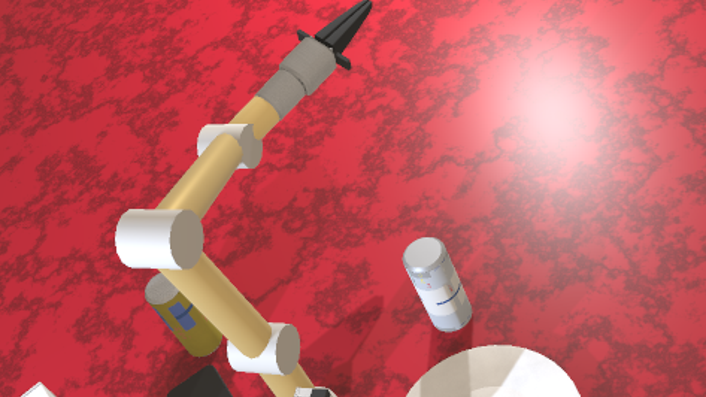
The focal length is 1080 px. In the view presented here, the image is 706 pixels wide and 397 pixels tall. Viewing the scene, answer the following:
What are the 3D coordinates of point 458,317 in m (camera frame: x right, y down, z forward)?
(0.131, 0.147, 1.331)

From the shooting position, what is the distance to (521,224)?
1.428 metres

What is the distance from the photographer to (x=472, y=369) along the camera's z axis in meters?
1.291

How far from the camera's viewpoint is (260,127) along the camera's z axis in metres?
1.361

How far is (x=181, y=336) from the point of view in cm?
142.5

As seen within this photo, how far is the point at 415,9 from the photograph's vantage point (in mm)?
1802

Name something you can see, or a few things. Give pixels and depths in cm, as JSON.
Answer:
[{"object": "can", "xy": [438, 284], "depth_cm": 127.9}]

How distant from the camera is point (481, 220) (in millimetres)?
1457

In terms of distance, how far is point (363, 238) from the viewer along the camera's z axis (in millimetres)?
1508

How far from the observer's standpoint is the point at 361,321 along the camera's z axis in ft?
4.631
